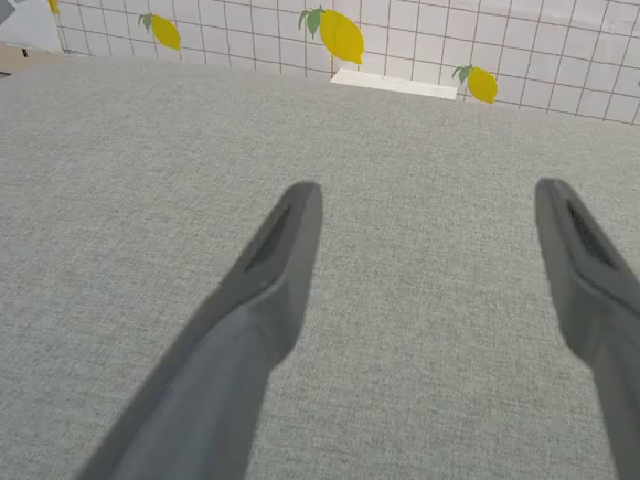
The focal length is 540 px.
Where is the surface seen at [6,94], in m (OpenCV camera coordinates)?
(-0.224, -0.106, 0.414)

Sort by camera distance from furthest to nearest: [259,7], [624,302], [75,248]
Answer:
[259,7]
[75,248]
[624,302]

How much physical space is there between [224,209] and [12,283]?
9.9 cm

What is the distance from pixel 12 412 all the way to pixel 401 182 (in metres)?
0.207

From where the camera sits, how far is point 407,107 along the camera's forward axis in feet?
1.325

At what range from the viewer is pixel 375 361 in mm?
229

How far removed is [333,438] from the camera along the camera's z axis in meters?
0.208

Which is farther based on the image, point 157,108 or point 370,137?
point 157,108

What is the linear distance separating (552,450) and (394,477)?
5.7 cm

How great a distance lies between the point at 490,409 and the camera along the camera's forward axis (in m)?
0.210

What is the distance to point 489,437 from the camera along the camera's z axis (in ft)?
0.665

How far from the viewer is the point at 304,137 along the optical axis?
0.359 meters

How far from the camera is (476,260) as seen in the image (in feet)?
0.878

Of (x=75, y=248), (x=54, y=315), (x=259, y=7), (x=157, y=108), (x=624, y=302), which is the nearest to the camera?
(x=624, y=302)

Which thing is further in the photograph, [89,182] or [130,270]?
[89,182]

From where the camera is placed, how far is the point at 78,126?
0.380 meters

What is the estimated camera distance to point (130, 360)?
0.779ft

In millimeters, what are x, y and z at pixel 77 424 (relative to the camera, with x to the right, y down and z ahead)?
(-85, 64, 219)

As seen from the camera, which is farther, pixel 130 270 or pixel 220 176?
pixel 220 176

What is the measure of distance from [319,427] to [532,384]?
8.4 cm

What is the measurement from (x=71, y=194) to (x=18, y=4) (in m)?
0.942

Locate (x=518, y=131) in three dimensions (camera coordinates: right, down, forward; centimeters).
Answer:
(14.0, -7.6, 36.8)
